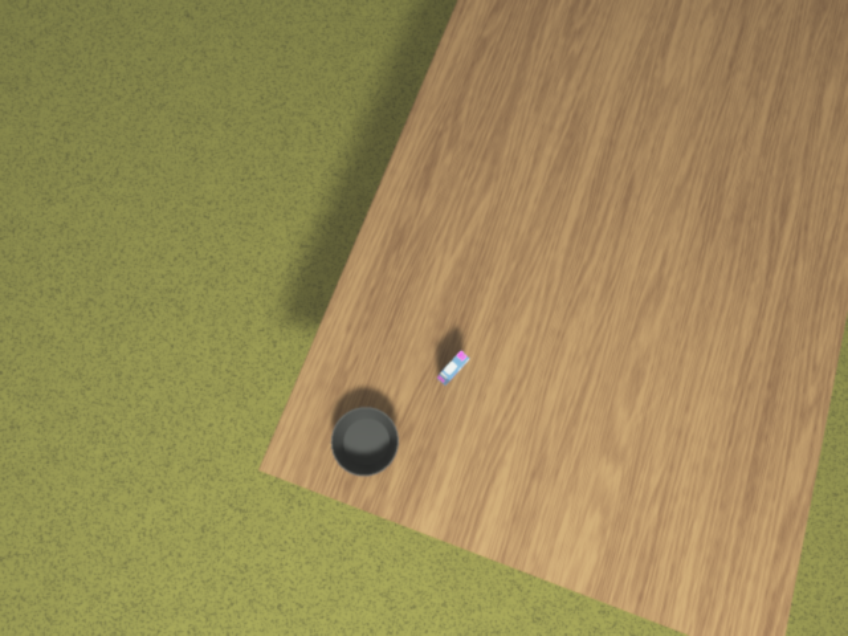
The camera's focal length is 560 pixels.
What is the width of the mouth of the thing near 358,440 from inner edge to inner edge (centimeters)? 9.6
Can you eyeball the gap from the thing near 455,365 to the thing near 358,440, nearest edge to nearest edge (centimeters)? 10.0
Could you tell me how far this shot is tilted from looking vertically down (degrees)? 13
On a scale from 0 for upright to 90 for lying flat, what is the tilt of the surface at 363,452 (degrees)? 90
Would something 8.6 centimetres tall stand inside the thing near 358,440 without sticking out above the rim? No
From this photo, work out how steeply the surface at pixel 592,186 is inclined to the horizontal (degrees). 0
